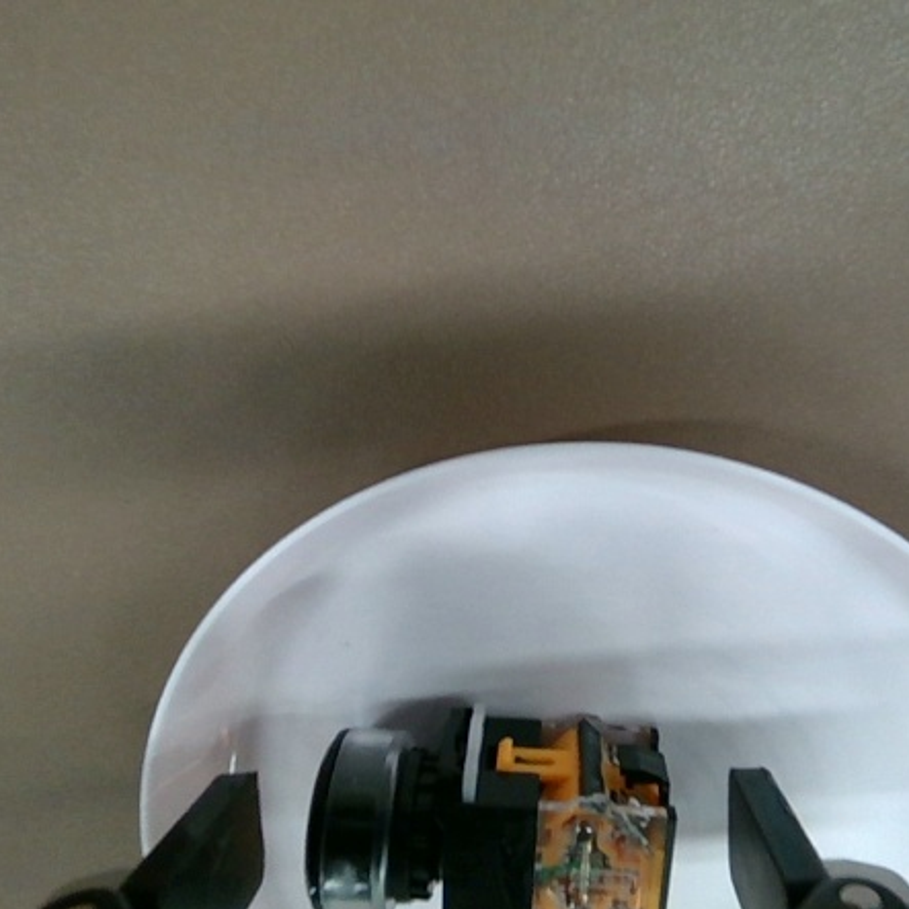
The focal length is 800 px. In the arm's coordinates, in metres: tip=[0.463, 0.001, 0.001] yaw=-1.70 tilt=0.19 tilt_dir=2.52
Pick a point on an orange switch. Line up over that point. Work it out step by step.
Orange switch: at (499, 832)
Spot straight below the gripper: (493, 784)
Gap right in the picture ≈ 0.004 m
Gap up in the picture ≈ 0.005 m, after correcting for the viewing angle (in raw pixels, the point is below the landing spot)
Picture right, in the arm's axes = (cos(yaw), sin(yaw)) = (cos(-1.70), sin(-1.70)) = (-0.129, -0.992)
Picture up, in the arm's axes = (-sin(yaw), cos(yaw)) = (0.992, -0.129)
Move = gap right × picture right + gap up × picture up = 0.004 × (-0.129, -0.992) + 0.005 × (0.992, -0.129) = (0.004, -0.005) m
Target = tip + move = (0.463, 0.001) + (0.004, -0.005) = (0.467, -0.004) m
Distance to move = √(0.004² + (-0.005)²) = 0.006 m
Lined up to begin with (within 0.02 m)? 0.006 < 0.02, so yes
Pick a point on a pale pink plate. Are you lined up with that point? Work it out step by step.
Pale pink plate: at (604, 514)
Spot straight below the gripper: (493, 784)
Gap right in the picture ≈ 0.023 m
Gap up in the picture ≈ 0.057 m
Picture right, in the arm's axes = (cos(yaw), sin(yaw)) = (cos(-1.70), sin(-1.70)) = (-0.129, -0.992)
Picture up, in the arm's axes = (-sin(yaw), cos(yaw)) = (0.992, -0.129)
Move = gap right × picture right + gap up × picture up = 0.023 × (-0.129, -0.992) + 0.057 × (0.992, -0.129) = (0.054, -0.030) m
Target = tip + move = (0.463, 0.001) + (0.054, -0.030) = (0.517, -0.029) m
Distance to move = √(0.054² + (-0.030)²) = 0.062 m
Lined up (within 0.02 m)? 0.062 ≥ 0.02, so no
